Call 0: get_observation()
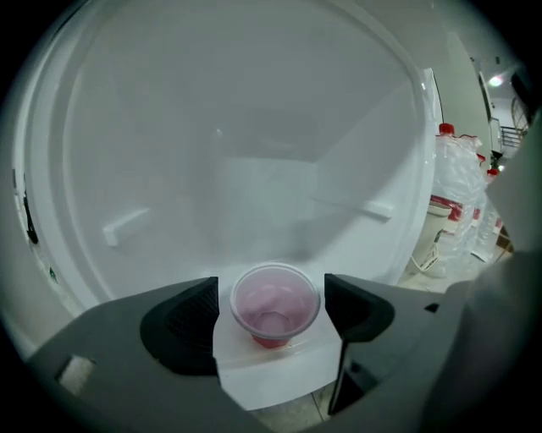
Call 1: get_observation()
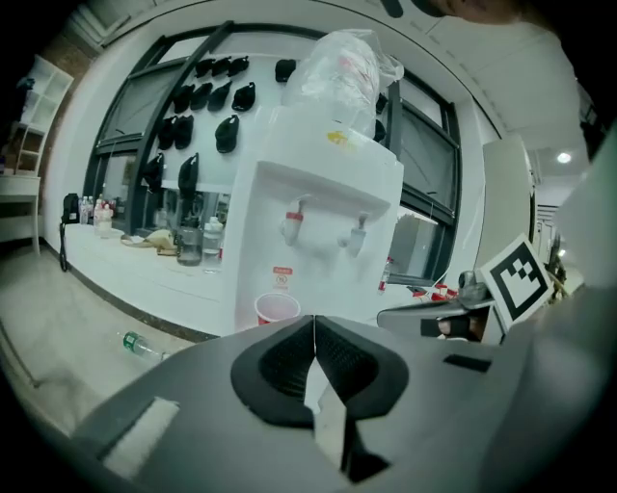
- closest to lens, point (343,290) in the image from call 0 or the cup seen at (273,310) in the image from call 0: Point (343,290) in the image from call 0
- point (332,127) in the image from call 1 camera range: 20 centimetres
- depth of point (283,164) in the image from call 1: 19 centimetres
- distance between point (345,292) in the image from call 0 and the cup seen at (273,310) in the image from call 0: 6 centimetres
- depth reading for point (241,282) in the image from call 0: 10 centimetres
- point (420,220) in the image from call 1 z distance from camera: 114 centimetres
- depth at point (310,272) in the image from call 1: 27 centimetres
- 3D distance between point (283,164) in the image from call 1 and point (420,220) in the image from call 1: 141 centimetres
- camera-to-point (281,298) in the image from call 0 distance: 10 centimetres
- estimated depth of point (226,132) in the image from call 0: 16 centimetres
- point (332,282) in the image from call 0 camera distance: 8 centimetres
